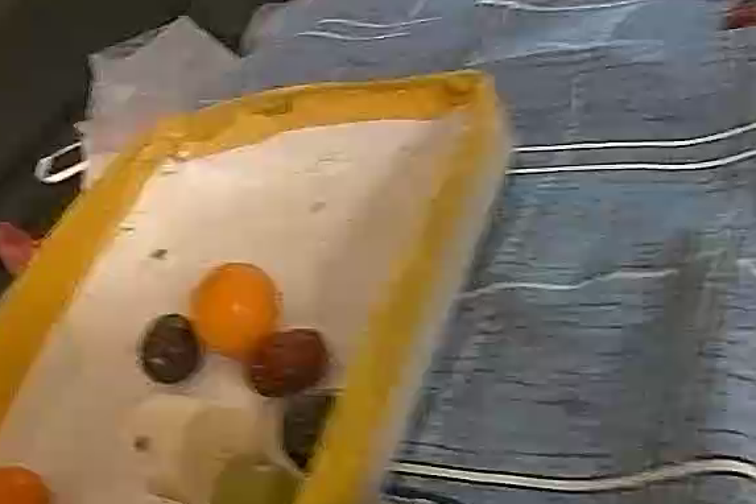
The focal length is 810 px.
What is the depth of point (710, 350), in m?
0.200
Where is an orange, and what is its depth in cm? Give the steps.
Pixel: (235, 306)
Opposite edges: (202, 340), (267, 275)
Size in the image = √((267 − 202)² + (340 − 275)²) = 92 px
Physical size ≈ 3.4 cm
Distance from the camera = focal length × physical size / size in the image = 810 × 3.4 / 92 = 29.9 cm
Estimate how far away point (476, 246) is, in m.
0.285
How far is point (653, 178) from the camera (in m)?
0.282
